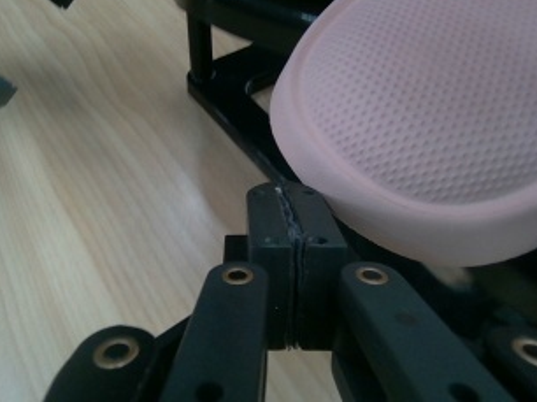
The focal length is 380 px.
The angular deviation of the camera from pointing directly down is 34 degrees.
